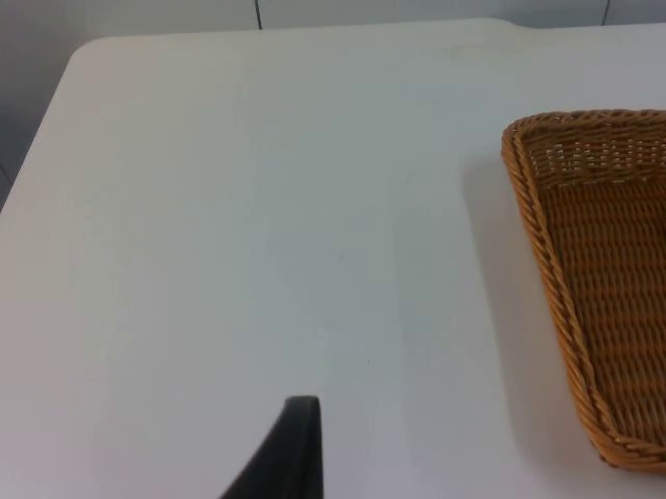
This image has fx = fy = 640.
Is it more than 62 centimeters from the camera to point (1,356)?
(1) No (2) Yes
1
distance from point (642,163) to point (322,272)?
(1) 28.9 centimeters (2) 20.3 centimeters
1
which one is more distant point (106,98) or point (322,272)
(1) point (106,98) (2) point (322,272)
1
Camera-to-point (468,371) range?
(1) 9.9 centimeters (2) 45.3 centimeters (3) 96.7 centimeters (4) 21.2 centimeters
2
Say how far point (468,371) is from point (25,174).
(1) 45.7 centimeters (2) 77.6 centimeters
1
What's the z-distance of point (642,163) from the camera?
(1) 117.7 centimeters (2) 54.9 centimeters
2
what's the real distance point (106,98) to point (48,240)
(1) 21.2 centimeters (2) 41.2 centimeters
1
